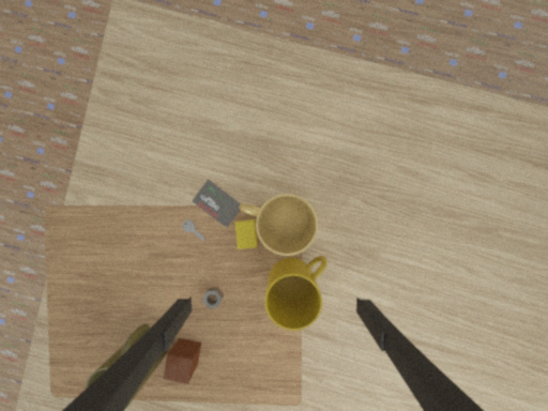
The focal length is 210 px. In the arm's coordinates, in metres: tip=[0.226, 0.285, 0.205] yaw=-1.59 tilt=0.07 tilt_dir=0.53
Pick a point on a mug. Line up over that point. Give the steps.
Mug: at (285, 224)
Where the gripper would land: (279, 228)
Gap right in the image ≈ 0.011 m
Gap up in the image ≈ 0.009 m
Image right, in the arm's axes = (cos(yaw), sin(yaw)) = (cos(-1.59), sin(-1.59)) = (-0.019, -1.000)
Image up, in the arm's axes = (-sin(yaw), cos(yaw)) = (1.000, -0.019)
Move = gap right × image right + gap up × image up = 0.011 × (-0.019, -1.000) + 0.009 × (1.000, -0.019) = (0.009, -0.011) m
Target = tip + move = (0.226, 0.285) + (0.009, -0.011) = (0.235, 0.274) m
Length of the move = √(0.009² + (-0.011)²) = 0.014 m
Lined up to begin with (within 0.02 m)? 0.014 < 0.02, so yes
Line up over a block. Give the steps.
Block: at (246, 233)
Where the gripper would land: (279, 228)
Gap right in the image ≈ -0.060 m
Gap up in the image ≈ -0.007 m
Image right, in the arm's axes = (cos(yaw), sin(yaw)) = (cos(-1.59), sin(-1.59)) = (-0.019, -1.000)
Image up, in the arm's axes = (-sin(yaw), cos(yaw)) = (1.000, -0.019)
Move = gap right × image right + gap up × image up = -0.060 × (-0.019, -1.000) + (-0.007) × (1.000, -0.019) = (-0.006, 0.060) m
Target = tip + move = (0.226, 0.285) + (-0.006, 0.060) = (0.220, 0.345) m
Length of the move = √((-0.006)² + 0.060²) = 0.060 m
Lined up to begin with (within 0.02 m)? 0.060 ≥ 0.02, so no
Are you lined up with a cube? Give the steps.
Cube: at (182, 361)
Where the gripper would land: (279, 228)
Gap right in the image ≈ -0.171 m
Gap up in the image ≈ -0.229 m
Image right, in the arm's axes = (cos(yaw), sin(yaw)) = (cos(-1.59), sin(-1.59)) = (-0.019, -1.000)
Image up, in the arm's axes = (-sin(yaw), cos(yaw)) = (1.000, -0.019)
Move = gap right × image right + gap up × image up = -0.171 × (-0.019, -1.000) + (-0.229) × (1.000, -0.019) = (-0.226, 0.175) m
Target = tip + move = (0.226, 0.285) + (-0.226, 0.175) = (0.000, 0.460) m
Length of the move = √((-0.226)² + 0.175²) = 0.286 m
Lined up (within 0.02 m)? 0.286 ≥ 0.02, so no
